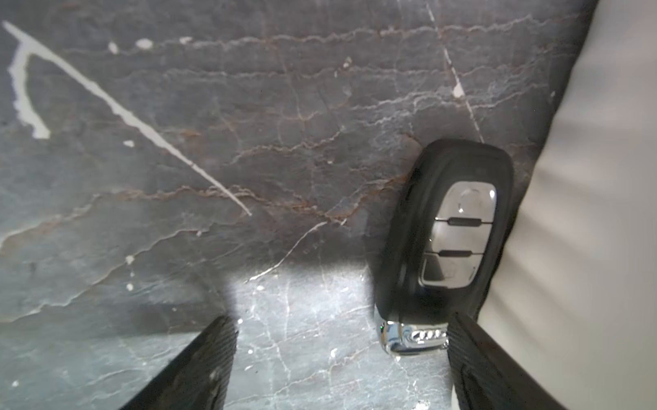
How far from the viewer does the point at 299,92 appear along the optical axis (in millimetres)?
75

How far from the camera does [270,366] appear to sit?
0.114 meters

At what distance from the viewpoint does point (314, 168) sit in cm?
8.4

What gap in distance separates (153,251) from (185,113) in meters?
0.042

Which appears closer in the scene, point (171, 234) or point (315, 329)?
point (171, 234)

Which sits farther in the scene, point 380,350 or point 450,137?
point 380,350

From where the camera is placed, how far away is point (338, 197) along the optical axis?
89 millimetres

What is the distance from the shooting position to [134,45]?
0.215 ft

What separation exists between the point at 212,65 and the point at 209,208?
0.038 meters

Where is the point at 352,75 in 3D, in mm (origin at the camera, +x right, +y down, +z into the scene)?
(7, -35, 75)

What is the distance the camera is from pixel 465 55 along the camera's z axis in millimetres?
76

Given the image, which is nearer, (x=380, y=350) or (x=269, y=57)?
(x=269, y=57)

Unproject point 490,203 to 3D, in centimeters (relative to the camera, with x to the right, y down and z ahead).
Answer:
(5.1, -0.1, 8.4)

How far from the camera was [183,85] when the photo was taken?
0.070 m

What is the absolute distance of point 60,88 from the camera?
0.067m

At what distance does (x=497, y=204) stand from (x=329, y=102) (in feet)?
0.200

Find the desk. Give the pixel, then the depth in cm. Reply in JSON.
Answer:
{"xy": [205, 114], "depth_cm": 7.4}

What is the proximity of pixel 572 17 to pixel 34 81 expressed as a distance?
0.148 meters
